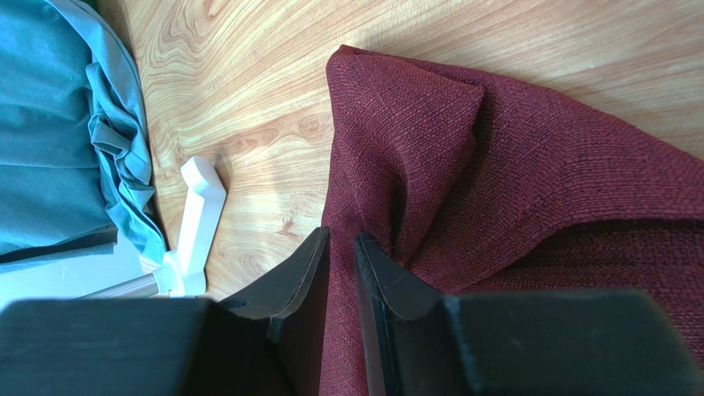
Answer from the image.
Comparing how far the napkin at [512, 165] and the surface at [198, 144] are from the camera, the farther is the surface at [198, 144].
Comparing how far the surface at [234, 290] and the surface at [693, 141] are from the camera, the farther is the surface at [234, 290].
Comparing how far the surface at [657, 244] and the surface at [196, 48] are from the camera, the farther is the surface at [196, 48].
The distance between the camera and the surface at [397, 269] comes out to 98 millimeters.
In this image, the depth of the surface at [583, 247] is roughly 101 millimeters.
